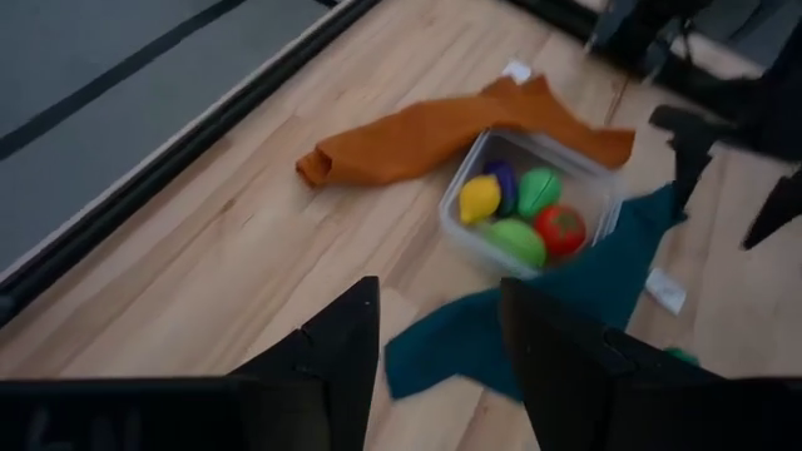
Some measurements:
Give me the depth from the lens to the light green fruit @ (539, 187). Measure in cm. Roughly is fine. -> 46 cm or so.
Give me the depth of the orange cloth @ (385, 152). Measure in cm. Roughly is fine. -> 49 cm or so.
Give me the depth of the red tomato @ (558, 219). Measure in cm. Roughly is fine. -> 44 cm or so.
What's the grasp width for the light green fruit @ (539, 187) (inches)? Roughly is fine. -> Something like 2 in.
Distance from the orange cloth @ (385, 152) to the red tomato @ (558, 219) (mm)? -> 211 mm or so.
